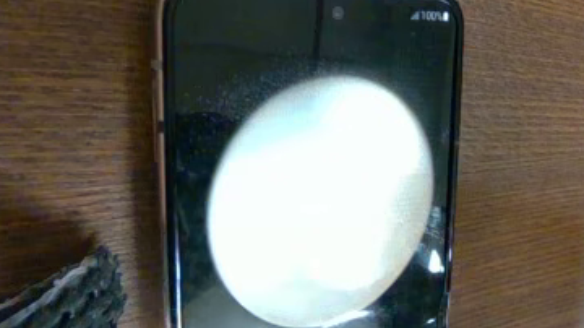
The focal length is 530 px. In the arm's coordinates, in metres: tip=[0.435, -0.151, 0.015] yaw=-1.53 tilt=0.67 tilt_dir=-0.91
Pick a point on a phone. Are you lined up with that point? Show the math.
Phone: at (309, 64)
Spot straight below the gripper: (308, 251)
Error right in the picture ≈ 0.000 m
Error up in the picture ≈ 0.040 m
Picture right, in the arm's axes = (cos(yaw), sin(yaw)) = (cos(-1.53), sin(-1.53)) = (0.041, -0.999)
Picture up, in the arm's axes = (-sin(yaw), cos(yaw)) = (0.999, 0.041)
Move = error right * picture right + error up * picture up = 0.000 * (0.041, -0.999) + 0.040 * (0.999, 0.041) = (0.040, 0.002) m
Goal = tip + move = (0.435, -0.151) + (0.040, 0.002) = (0.475, -0.149) m
Distance to move = sqrt(0.040^2 + 0.002^2) = 0.040 m
Lined up (within 0.02 m)? 0.040 >= 0.02, so no
